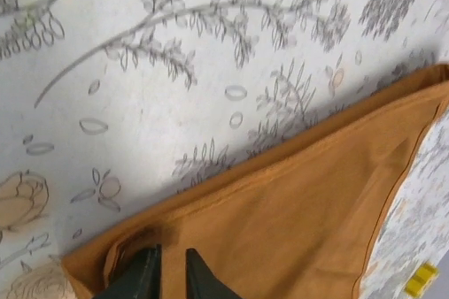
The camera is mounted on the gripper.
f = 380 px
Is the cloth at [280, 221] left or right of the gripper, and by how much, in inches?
Right: 2.2in.
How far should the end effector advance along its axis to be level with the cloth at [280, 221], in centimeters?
~3.6cm.
